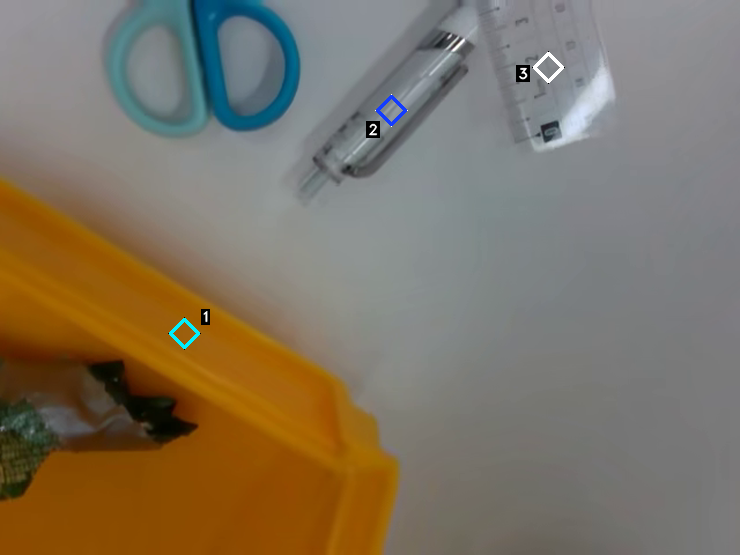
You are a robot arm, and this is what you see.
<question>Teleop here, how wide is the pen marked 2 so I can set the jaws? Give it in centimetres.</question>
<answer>1.6 cm</answer>
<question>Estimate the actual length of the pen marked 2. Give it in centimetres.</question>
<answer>6.9 cm</answer>
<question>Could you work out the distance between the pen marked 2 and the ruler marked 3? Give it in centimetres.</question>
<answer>4.5 cm</answer>
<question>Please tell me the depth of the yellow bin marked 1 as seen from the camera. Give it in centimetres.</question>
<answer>17.2 cm</answer>
